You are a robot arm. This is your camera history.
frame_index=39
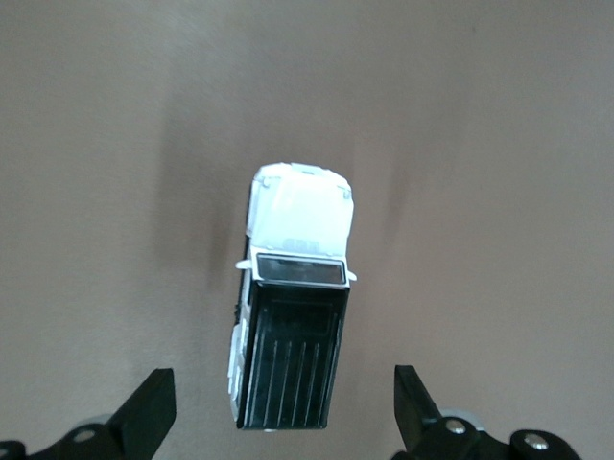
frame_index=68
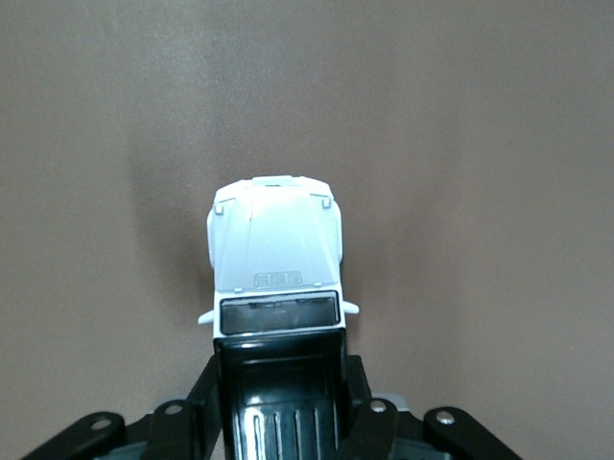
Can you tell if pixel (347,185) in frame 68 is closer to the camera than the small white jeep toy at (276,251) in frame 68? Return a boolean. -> false
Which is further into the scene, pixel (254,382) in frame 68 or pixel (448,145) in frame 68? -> Pixel (448,145) in frame 68 is the more distant one.
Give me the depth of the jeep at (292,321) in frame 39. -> I'd estimate 160 mm.
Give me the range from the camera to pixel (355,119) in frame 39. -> Depth: 201 mm.
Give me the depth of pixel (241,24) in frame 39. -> About 181 mm from the camera.
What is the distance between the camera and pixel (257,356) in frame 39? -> 159 mm from the camera.
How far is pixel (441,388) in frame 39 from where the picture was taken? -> Close to 244 mm.
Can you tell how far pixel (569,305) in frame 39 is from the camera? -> Roughly 254 mm from the viewpoint.
